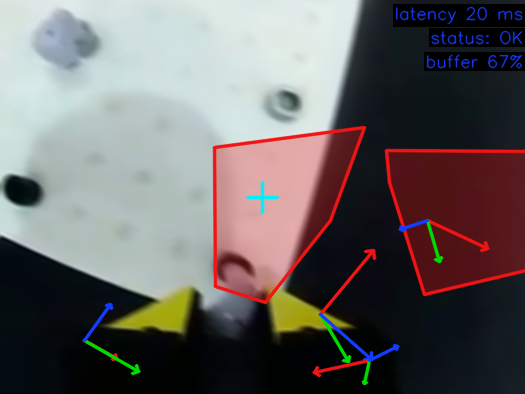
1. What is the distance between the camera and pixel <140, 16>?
Roughly 13.8 cm
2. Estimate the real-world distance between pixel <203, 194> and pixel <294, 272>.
Roughly 4.4 cm
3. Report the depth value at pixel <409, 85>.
Roughly 15.7 cm
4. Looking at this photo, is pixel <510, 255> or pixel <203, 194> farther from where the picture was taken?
Pixel <510, 255>
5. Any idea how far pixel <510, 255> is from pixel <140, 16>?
Roughly 19.0 cm
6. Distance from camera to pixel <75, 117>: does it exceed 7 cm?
Yes
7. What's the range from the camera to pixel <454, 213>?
Roughly 15.8 cm
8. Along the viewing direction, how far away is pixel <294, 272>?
Roughly 14.8 cm
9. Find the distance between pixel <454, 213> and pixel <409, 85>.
Roughly 5.8 cm
